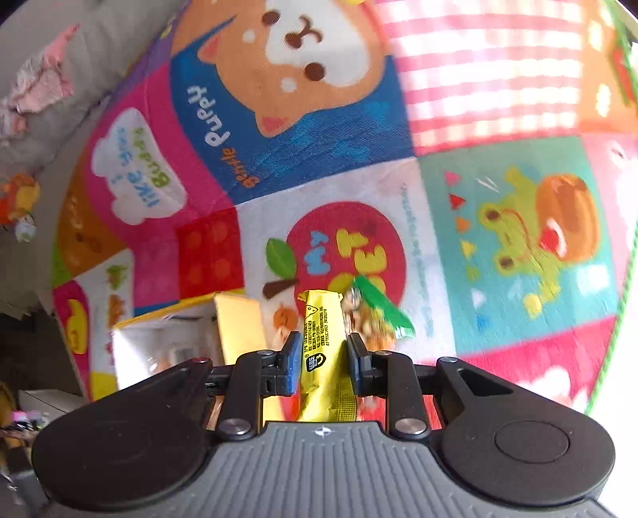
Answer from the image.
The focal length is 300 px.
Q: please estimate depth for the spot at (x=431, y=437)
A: 54 mm.
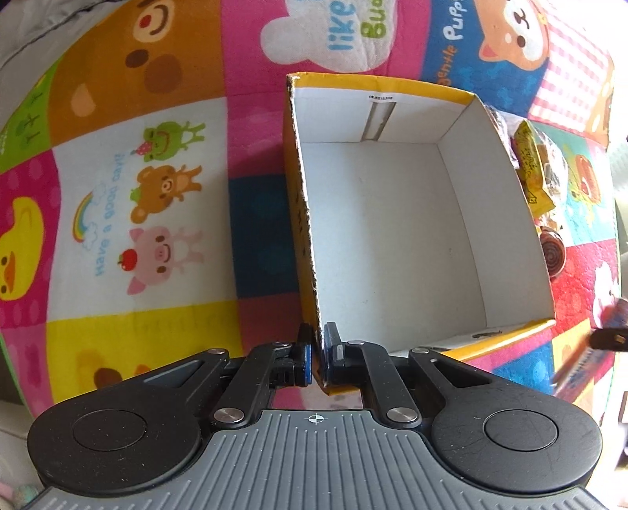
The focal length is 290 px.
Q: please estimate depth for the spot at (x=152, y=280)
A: 194 mm.
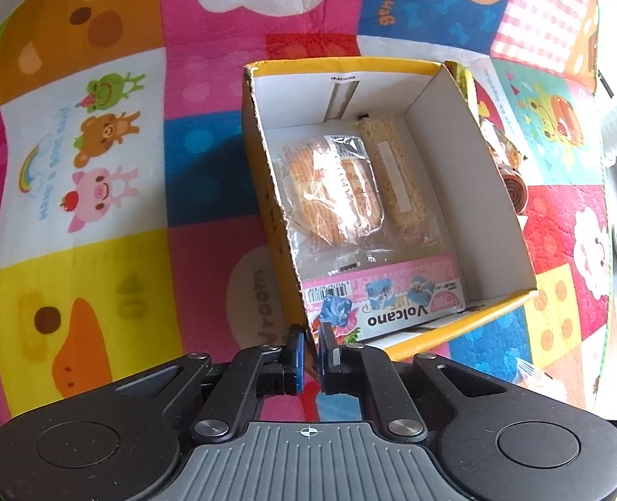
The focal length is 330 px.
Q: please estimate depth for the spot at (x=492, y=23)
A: 295 mm.
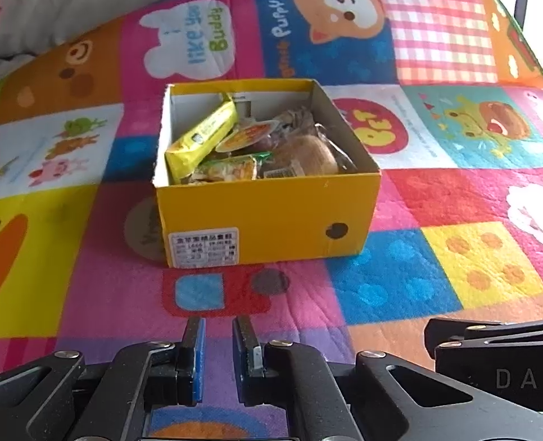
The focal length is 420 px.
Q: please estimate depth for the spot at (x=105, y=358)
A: 245 mm.
